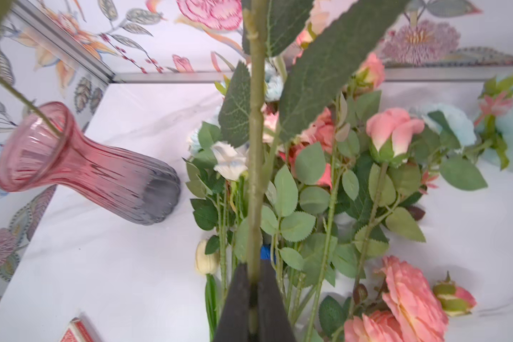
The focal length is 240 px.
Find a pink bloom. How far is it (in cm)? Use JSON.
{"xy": [412, 302], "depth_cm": 21.0}
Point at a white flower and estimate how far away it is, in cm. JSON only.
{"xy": [232, 158], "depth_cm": 30.2}
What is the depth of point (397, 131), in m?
0.27
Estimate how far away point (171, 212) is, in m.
0.41
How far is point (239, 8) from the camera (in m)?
0.37
